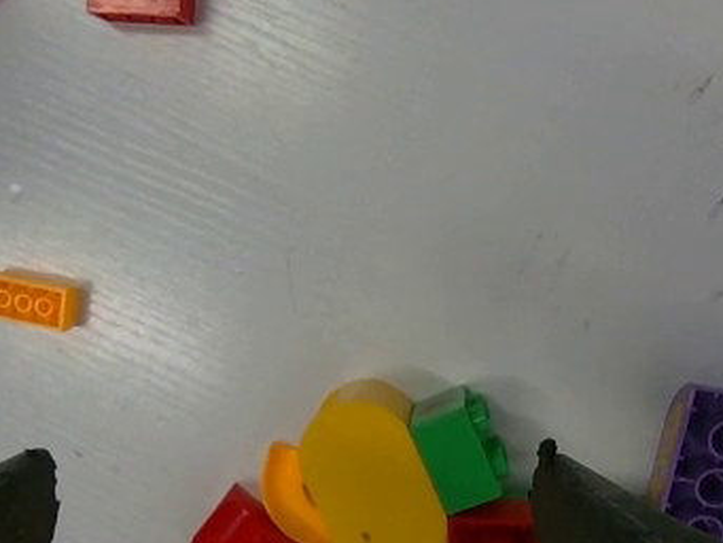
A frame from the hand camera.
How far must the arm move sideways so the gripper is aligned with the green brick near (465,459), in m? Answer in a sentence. The lateral shift required before the jaws line up with the green brick near (465,459) is 0.051 m right.
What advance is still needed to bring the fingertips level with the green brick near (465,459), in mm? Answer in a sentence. To be level with the green brick near (465,459), the gripper must still advance 65 mm.
